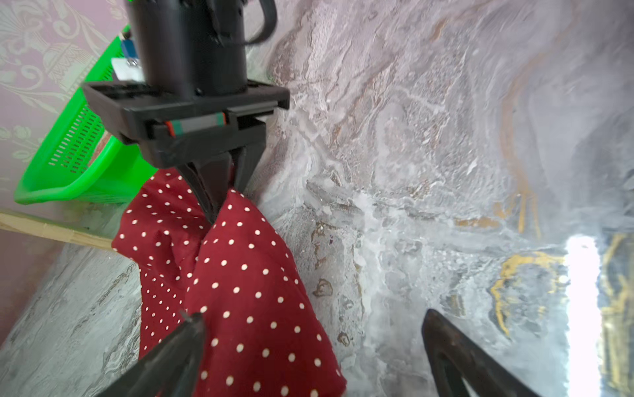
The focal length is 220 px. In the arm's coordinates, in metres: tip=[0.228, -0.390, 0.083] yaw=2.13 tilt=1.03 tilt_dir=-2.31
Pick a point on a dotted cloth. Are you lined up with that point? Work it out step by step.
Dotted cloth: pixel (221, 270)
Going straight down, the gripper lands at: (358, 322)
Gap right in the image ≈ -0.049 m
Gap up in the image ≈ 0.023 m
Image right, in the arm's axes = (cos(yaw), sin(yaw)) = (cos(2.13), sin(2.13)) = (-0.531, 0.848)
Image up, in the arm's axes = (-sin(yaw), cos(yaw)) = (-0.848, -0.531)
Move = gap right × image right + gap up × image up = -0.049 × (-0.531, 0.848) + 0.023 × (-0.848, -0.531) = (0.007, -0.054) m
New position = tip + move = (0.228, -0.390) + (0.007, -0.054) = (0.235, -0.444) m
Length of the move = √(0.007² + (-0.054)²) = 0.054 m
Lined up (within 0.02 m)? 0.054 ≥ 0.02, so no
